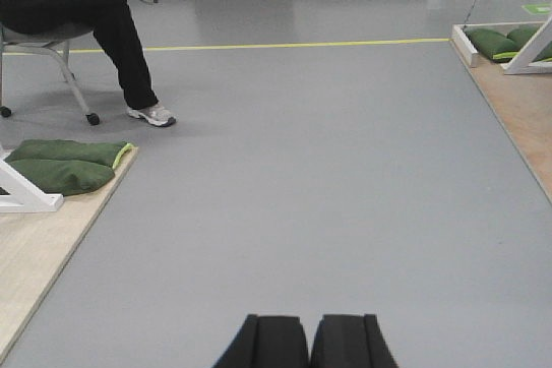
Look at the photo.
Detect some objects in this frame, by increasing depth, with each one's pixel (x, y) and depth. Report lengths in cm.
1. wooden board: [35, 248]; 159.2 cm
2. white wooden frame: [23, 196]; 171.6 cm
3. green sandbag: [69, 177]; 180.8 cm
4. green sandbag: [110, 155]; 199.3 cm
5. green sandbag: [494, 45]; 274.7 cm

